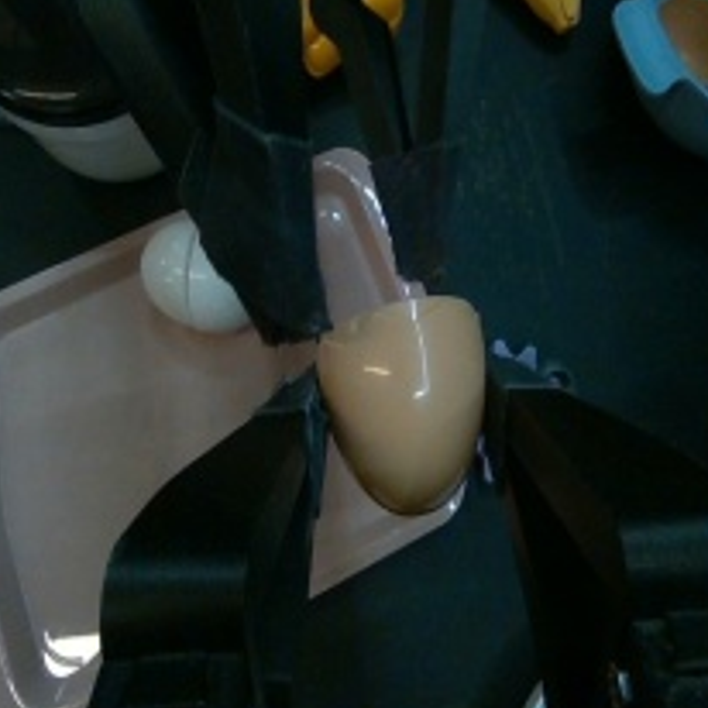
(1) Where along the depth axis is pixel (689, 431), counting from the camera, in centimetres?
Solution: 27.7 centimetres
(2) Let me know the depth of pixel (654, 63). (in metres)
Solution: 0.270 metres
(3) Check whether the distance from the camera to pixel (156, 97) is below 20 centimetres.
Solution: Yes
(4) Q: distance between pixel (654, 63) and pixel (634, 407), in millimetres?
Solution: 137 millimetres
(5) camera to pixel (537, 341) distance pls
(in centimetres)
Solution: 28.6 centimetres
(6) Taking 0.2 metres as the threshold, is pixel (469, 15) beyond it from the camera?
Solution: No
